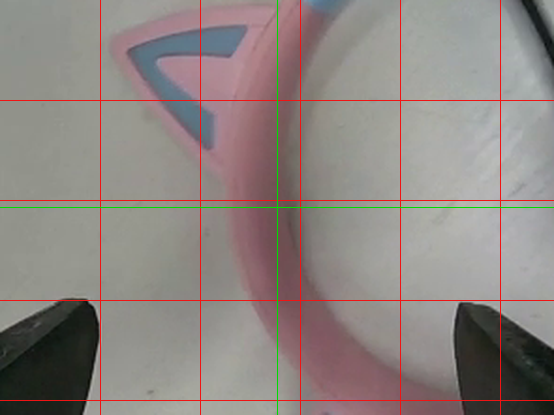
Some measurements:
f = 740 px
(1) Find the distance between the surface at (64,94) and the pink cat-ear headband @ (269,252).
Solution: ~0.085 m
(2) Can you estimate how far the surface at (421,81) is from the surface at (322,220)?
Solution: ~0.056 m
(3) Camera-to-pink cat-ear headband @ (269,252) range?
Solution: ~0.234 m
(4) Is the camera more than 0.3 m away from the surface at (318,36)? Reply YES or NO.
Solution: NO
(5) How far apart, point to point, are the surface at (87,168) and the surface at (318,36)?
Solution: ~0.089 m
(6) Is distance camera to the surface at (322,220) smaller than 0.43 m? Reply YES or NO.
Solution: YES
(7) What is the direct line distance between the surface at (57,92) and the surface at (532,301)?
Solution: ~0.173 m
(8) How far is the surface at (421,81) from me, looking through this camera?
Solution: ~0.231 m
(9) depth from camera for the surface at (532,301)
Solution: ~0.247 m
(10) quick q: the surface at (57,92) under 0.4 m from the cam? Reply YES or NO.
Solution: YES
